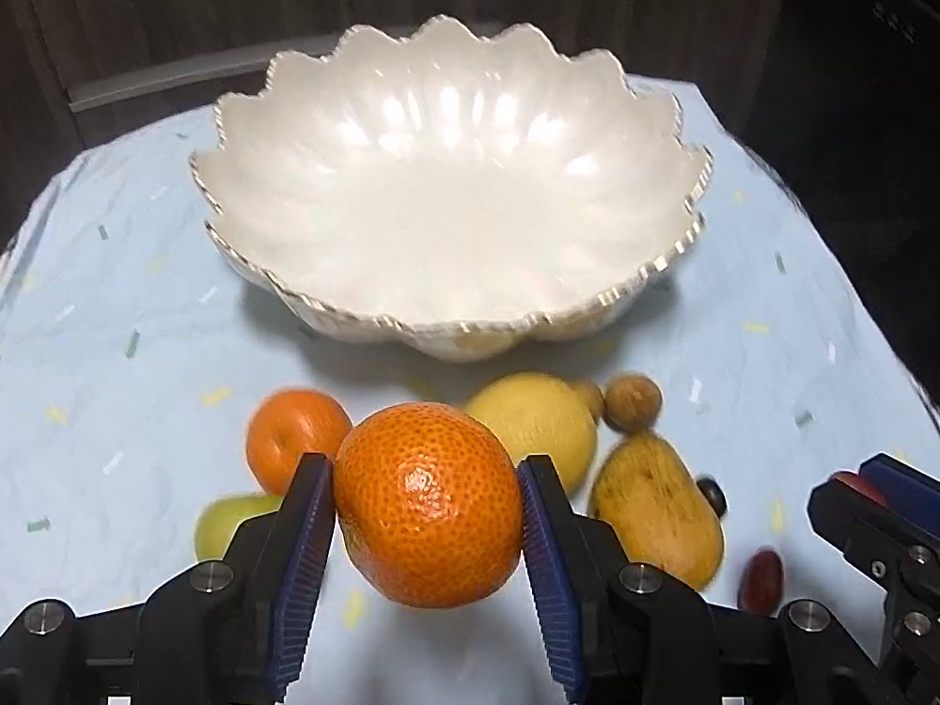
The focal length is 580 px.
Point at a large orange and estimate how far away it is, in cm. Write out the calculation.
Location: (423, 479)
Endpoints: (341, 524), (518, 485)
Size in the image = sqrt((518 - 341)^2 + (524 - 485)^2) = 181 px
Actual size ≈ 3.5 cm
Distance from the camera = focal length * actual size / size in the image = 580 * 3.5 / 181 = 11.2 cm
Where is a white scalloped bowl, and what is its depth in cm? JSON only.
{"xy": [444, 191], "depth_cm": 35.8}
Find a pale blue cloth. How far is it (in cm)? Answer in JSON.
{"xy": [120, 365], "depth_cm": 27.6}
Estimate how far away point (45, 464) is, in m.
0.237
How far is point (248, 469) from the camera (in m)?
0.244
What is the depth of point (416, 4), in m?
0.620
